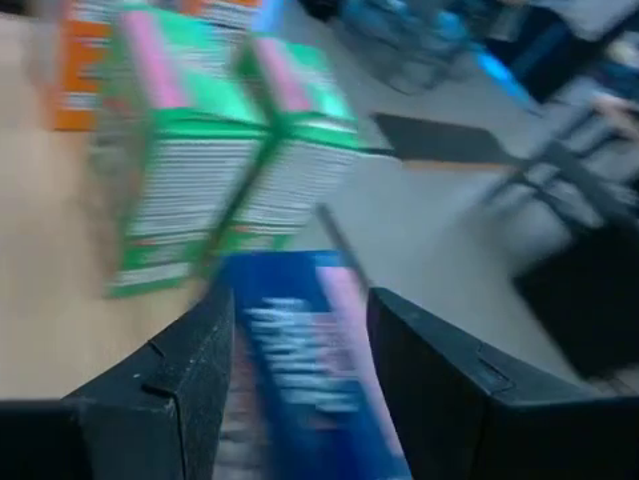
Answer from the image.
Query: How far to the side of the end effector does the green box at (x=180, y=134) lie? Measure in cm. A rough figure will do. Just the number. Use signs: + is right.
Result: -4
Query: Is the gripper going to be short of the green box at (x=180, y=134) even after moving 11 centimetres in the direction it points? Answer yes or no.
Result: No
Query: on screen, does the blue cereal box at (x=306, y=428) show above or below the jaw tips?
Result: Below
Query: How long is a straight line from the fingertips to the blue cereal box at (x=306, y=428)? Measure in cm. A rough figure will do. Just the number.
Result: 3
